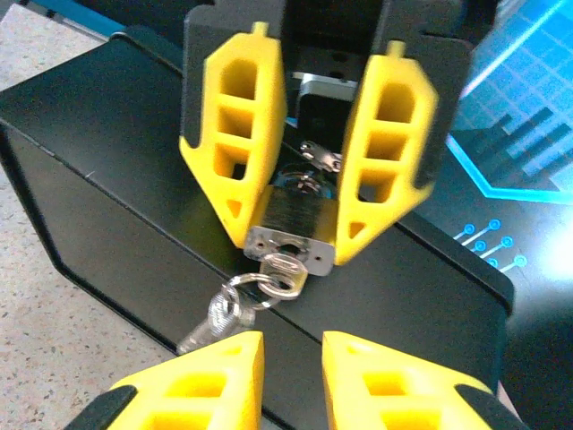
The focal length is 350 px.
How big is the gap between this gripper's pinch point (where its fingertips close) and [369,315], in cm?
5.8

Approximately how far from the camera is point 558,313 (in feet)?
1.641

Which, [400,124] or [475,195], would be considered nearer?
[400,124]

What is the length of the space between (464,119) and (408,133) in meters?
0.680

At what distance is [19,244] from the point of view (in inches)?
10.24

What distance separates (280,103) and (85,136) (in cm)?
8.2

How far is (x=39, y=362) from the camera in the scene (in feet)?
0.734

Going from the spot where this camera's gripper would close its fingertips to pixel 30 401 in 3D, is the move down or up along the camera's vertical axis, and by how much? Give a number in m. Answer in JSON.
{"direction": "down", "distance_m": 0.076}

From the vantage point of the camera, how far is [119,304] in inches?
9.71

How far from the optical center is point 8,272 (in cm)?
24.4

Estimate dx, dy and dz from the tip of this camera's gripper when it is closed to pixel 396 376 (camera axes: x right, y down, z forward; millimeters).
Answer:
(21, -3, -22)

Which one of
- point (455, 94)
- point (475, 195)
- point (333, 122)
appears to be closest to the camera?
point (455, 94)

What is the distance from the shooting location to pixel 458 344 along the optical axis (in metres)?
0.150

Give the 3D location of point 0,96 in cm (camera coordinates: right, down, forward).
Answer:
(-11.3, -4.8, 13.7)

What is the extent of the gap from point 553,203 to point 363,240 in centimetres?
57.4

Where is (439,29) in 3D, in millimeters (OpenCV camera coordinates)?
(38, -47, 87)

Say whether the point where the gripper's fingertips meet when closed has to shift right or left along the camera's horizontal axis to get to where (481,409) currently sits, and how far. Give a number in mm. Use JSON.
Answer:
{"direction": "right", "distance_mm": 30}

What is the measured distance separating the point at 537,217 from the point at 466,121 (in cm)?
23.2

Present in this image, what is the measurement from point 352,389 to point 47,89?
16.2cm

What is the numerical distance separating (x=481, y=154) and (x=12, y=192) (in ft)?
2.253

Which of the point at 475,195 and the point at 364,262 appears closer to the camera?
the point at 364,262

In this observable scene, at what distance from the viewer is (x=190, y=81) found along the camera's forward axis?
9.8 cm

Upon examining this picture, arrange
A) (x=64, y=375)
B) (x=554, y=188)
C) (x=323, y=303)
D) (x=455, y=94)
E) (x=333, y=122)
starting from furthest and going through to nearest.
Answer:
(x=554, y=188), (x=64, y=375), (x=333, y=122), (x=323, y=303), (x=455, y=94)

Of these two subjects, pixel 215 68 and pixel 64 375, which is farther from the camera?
pixel 64 375

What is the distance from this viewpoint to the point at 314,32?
12.6cm

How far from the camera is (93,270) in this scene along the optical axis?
0.219 metres

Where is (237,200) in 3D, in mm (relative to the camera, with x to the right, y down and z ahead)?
(-15, -6, 108)
